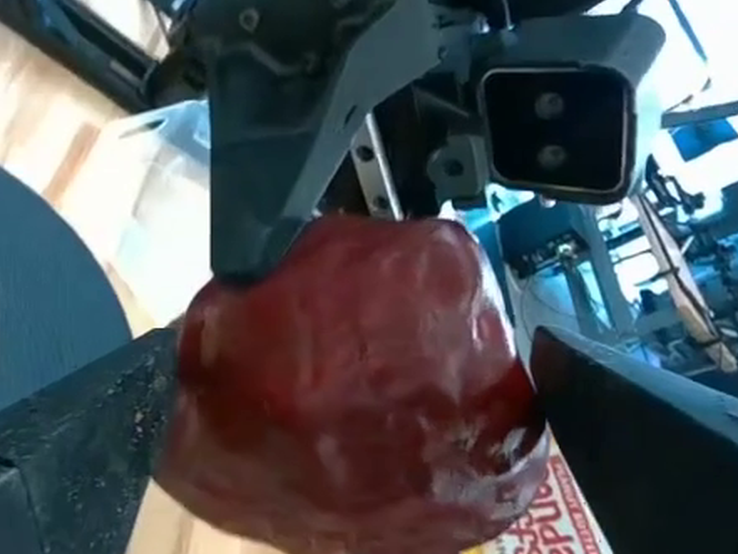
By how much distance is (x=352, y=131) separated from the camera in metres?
0.121

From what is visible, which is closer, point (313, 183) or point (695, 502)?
point (695, 502)

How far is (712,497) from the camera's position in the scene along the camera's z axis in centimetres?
7.1

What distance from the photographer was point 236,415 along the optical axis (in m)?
0.096

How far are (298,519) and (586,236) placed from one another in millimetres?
3655

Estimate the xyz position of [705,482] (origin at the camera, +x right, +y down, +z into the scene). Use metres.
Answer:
(0.041, 0.025, 0.072)

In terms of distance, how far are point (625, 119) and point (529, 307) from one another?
11.536 feet

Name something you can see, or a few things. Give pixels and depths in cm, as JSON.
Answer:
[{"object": "red skin", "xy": [352, 394], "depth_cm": 9.0}]

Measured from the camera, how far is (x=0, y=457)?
57mm

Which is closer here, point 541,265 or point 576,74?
point 576,74

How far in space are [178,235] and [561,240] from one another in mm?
3376

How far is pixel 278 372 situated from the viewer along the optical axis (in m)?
0.092

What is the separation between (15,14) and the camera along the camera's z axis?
436 millimetres

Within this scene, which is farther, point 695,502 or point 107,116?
point 107,116

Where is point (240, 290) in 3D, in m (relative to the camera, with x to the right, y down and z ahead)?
(-0.024, 0.002, 0.100)

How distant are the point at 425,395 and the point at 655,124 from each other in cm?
13.0

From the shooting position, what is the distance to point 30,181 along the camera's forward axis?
0.397m

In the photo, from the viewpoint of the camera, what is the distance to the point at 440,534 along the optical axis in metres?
0.103
